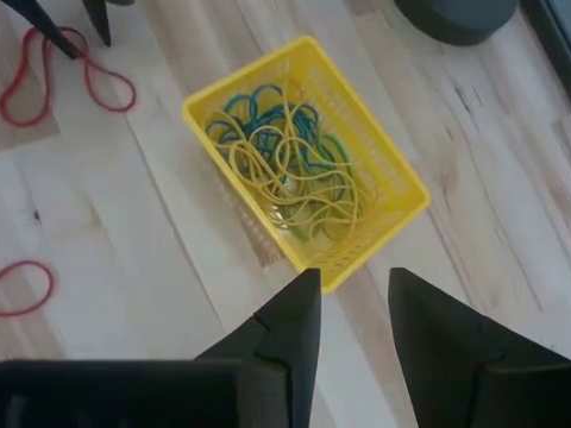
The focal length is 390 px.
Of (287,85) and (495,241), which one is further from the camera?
(495,241)

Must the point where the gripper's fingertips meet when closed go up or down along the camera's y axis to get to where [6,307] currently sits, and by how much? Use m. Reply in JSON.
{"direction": "down", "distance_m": 0.039}

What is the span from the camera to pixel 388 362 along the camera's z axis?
1.002 ft

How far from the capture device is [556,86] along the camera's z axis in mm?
414

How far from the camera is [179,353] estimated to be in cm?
27.3

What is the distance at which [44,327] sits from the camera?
0.259 metres

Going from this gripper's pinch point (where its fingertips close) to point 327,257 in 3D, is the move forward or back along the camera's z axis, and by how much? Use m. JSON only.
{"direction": "forward", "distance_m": 0.186}

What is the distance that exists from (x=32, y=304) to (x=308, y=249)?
188mm

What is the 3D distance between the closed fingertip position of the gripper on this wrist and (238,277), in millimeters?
195

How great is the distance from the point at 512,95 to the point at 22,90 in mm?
442

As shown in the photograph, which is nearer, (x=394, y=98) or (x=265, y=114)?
(x=265, y=114)

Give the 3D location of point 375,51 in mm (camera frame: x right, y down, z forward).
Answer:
(86, -155, 364)

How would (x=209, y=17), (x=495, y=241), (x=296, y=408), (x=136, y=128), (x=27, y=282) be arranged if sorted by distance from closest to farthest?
1. (x=296, y=408)
2. (x=27, y=282)
3. (x=136, y=128)
4. (x=209, y=17)
5. (x=495, y=241)

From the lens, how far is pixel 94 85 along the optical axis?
297 millimetres

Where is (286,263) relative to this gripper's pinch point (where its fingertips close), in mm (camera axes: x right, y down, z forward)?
(-19, 19, 195)

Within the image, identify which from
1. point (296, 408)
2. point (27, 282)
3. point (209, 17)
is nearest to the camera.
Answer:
point (296, 408)

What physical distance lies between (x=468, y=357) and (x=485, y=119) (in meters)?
0.385

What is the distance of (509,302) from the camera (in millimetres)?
343

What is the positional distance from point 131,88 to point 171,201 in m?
0.092

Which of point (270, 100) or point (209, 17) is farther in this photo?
point (209, 17)

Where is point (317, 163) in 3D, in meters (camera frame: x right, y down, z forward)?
(0.027, -0.041, 0.318)

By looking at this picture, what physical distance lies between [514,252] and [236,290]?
0.876 feet

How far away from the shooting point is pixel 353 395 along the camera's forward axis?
0.964 feet

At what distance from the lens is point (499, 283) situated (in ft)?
1.131

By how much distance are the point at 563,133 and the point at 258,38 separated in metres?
0.343

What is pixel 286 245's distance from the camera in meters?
0.247

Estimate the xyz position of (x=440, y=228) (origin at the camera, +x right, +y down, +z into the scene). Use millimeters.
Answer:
(142, 14, 342)
